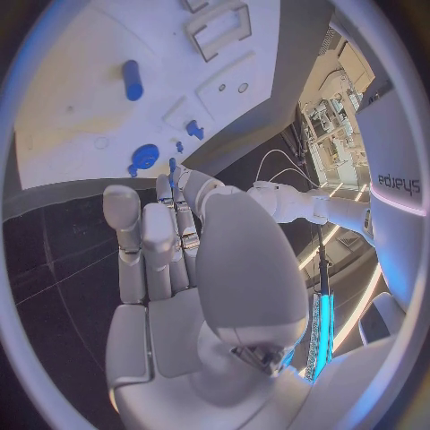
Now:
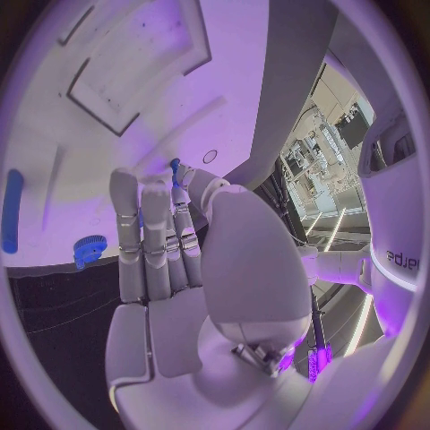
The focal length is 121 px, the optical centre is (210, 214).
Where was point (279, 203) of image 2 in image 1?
[298, 152]
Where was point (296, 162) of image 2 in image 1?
[320, 123]
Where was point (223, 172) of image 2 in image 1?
[250, 105]
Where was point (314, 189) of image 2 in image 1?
[337, 156]
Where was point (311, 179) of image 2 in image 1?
[334, 144]
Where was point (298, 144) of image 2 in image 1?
[324, 105]
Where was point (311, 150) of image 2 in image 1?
[337, 113]
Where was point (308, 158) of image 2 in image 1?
[334, 122]
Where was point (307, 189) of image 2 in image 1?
[330, 154]
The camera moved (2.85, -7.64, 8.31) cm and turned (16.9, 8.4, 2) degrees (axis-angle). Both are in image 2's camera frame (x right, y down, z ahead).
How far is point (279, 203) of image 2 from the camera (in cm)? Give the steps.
In image 1: (298, 152)
Lens distortion: too large to triangulate
Depth by eye ≈ 64.1 cm
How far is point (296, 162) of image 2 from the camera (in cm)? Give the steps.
In image 1: (320, 123)
Lens distortion: too large to triangulate
Depth by eye ≈ 273.3 cm
